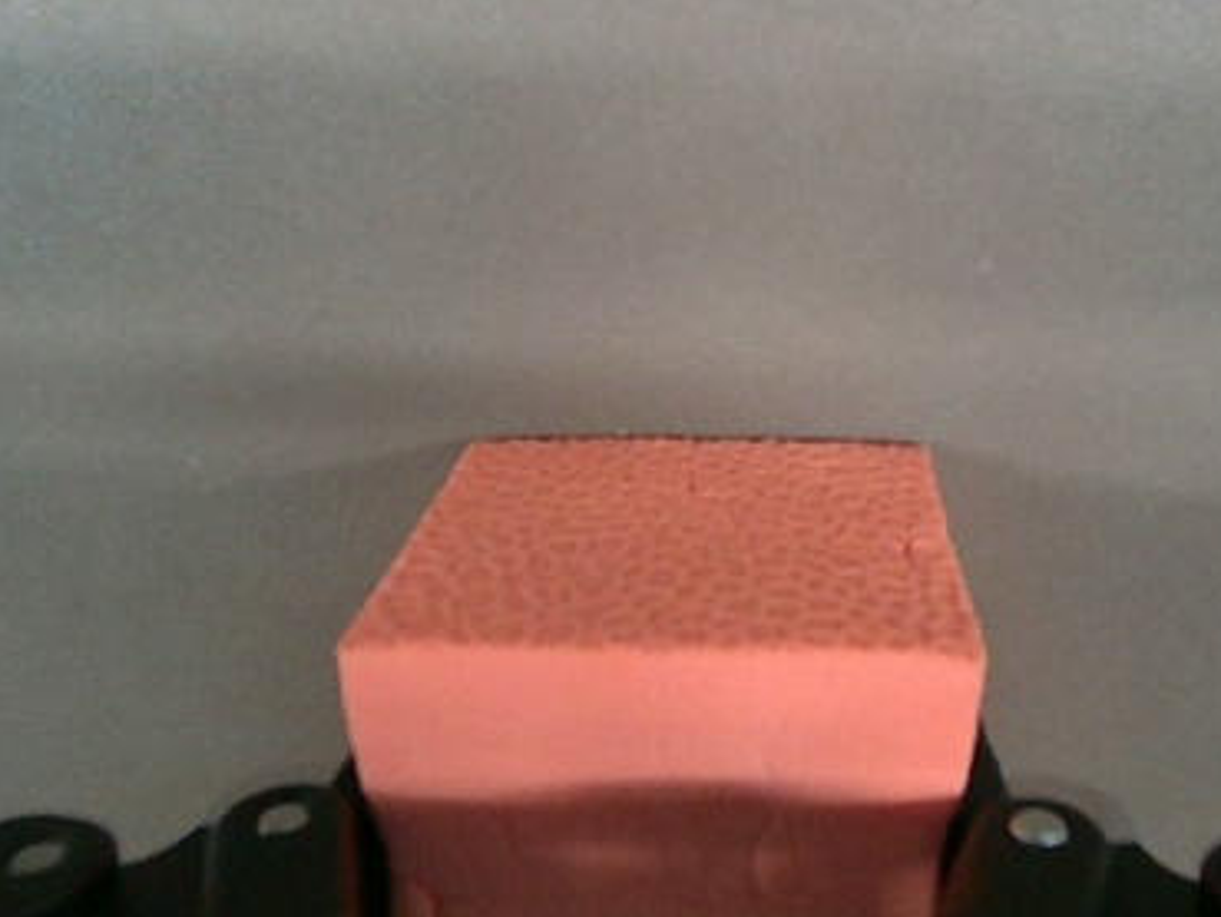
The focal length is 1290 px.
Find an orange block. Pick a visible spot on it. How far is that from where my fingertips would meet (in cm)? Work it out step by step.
Where the fingertips would meet: at (690, 757), depth ≈ 16.4 cm
Orange block: at (663, 680), depth ≈ 11.6 cm
Ahead = object depth − fingertip depth = 11.6 − 16.4 = -4.8 cm
Right of the fingertips ≈ 0.1 cm
Down from the fingertips ≈ -2.5 cm
Distance = √(ahead² + right² + down²) = √((-4.8)² + 0.1² + (-2.5)²) = 5.4 cm
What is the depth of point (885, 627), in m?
0.120
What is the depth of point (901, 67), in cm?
15.9
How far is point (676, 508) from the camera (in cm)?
14.5
